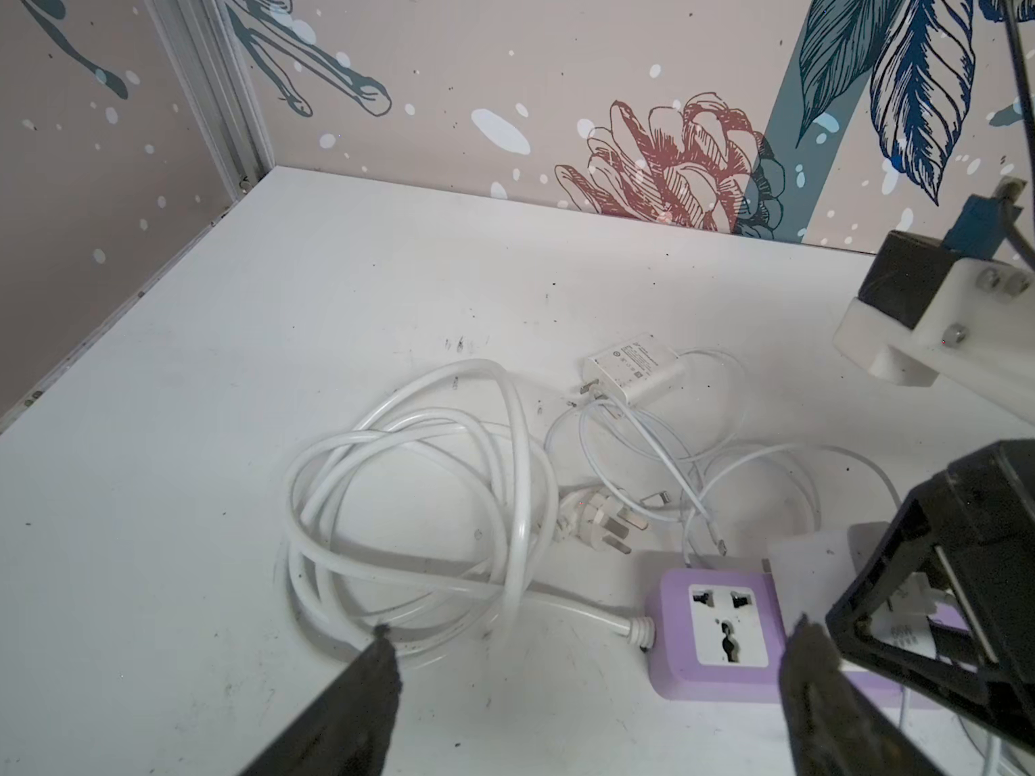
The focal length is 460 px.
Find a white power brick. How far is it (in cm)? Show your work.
Location: (635, 370)
Endpoints: (618, 345), (644, 403)
Apparent size = sqrt((644 - 618)**2 + (403 - 345)**2) = 64 px
Actual size ~ 4.6 cm
Distance from the camera = focal length * actual size / apparent size = 460 * 4.6 / 64 = 33.1 cm
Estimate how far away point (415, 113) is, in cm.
47.8
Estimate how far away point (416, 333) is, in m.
0.352
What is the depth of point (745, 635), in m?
0.215
